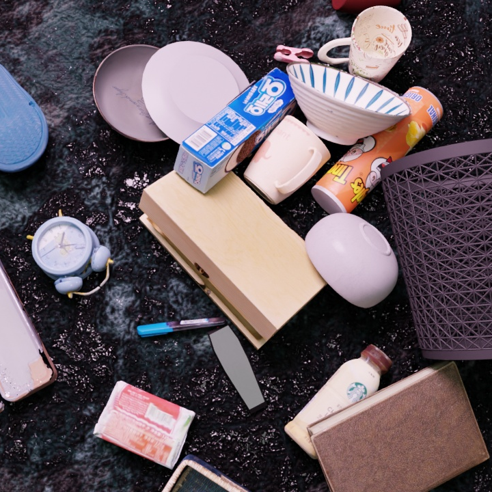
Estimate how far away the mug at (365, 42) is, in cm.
90.3
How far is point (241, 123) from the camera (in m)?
0.827
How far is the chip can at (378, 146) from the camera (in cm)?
88.8
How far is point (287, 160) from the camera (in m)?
0.821
